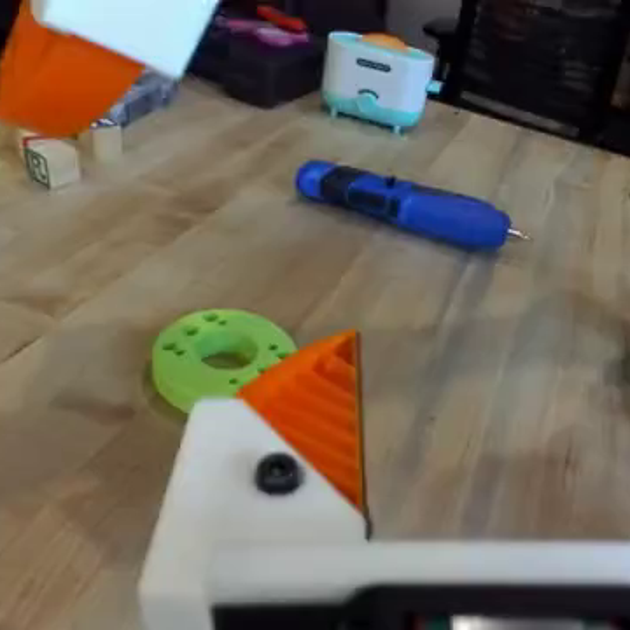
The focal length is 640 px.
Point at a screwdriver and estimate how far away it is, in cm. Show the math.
Pixel: (441, 216)
Edges: (298, 172), (524, 239)
Size in the image = sqrt((524 - 298)**2 + (239 - 172)**2) = 236 px
Real size ~ 23.2 cm
Depth = focal length * real size / size in the image = 640 * 23.2 / 236 = 62.9 cm
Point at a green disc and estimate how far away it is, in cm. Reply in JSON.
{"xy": [223, 343], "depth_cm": 41.1}
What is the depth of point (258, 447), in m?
0.138
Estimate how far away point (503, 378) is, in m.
0.451
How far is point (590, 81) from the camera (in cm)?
169.2
